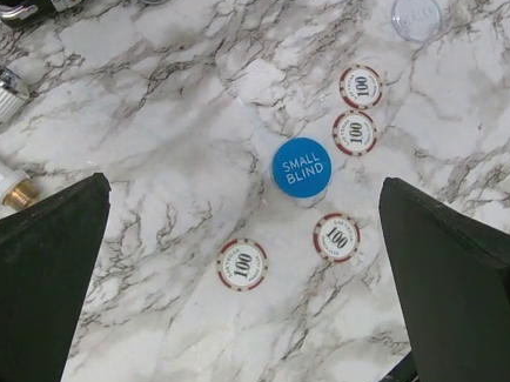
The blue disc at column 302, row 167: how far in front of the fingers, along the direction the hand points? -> 14.1cm forward.
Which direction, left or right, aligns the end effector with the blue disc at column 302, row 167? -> For the blue disc at column 302, row 167, it's right.
